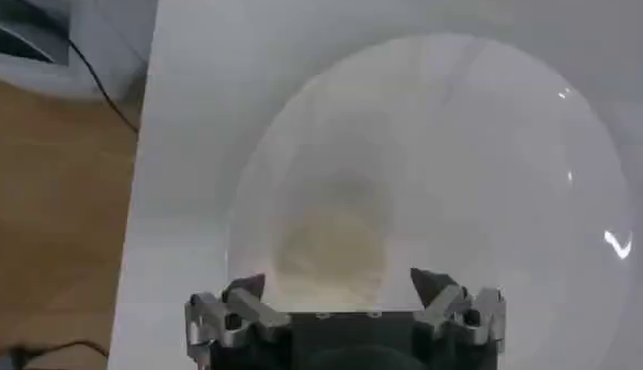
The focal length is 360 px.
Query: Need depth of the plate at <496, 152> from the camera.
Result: approx. 276 millimetres
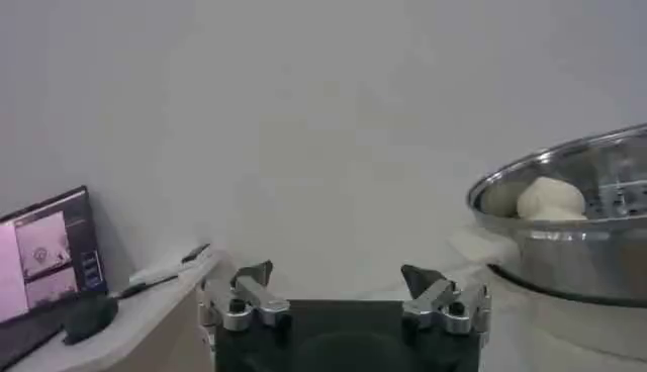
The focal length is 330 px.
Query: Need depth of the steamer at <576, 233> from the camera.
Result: approx. 262 millimetres
